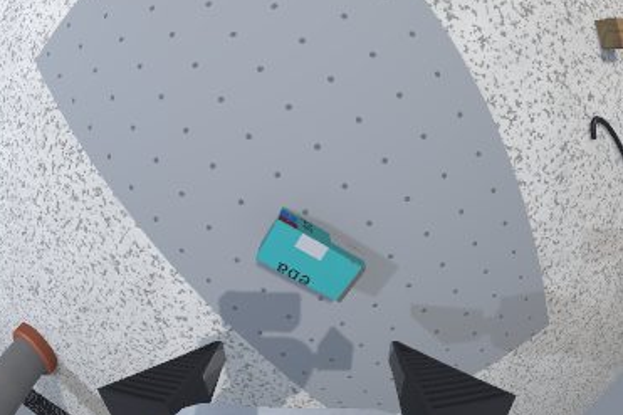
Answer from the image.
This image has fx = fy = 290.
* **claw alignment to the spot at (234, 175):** left by 5.5 cm, up by 7.4 cm
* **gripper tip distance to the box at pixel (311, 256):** 8.0 cm
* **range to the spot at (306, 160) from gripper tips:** 12.7 cm
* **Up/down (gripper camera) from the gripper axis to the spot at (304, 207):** up
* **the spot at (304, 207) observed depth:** 20.6 cm
